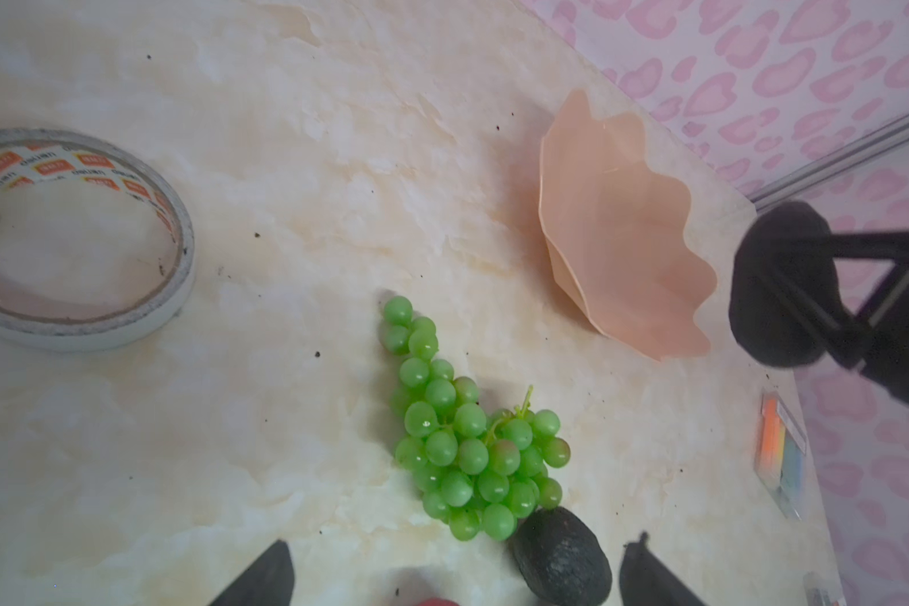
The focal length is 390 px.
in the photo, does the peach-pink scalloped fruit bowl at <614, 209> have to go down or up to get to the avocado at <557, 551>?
down
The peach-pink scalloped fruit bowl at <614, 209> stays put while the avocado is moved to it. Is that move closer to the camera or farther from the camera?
farther
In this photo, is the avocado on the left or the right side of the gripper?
right
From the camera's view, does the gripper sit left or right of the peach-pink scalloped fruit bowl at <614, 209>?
left
